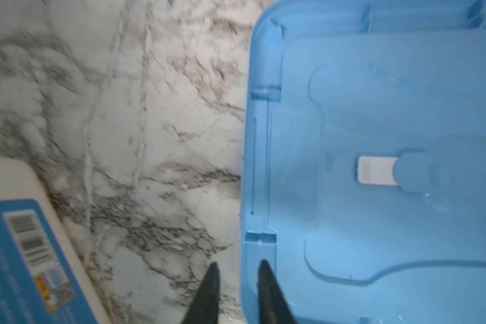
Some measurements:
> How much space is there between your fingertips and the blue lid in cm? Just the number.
11.9
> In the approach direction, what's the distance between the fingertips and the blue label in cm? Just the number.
1.0
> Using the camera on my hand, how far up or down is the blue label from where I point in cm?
down by 4.0
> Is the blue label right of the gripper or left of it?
left
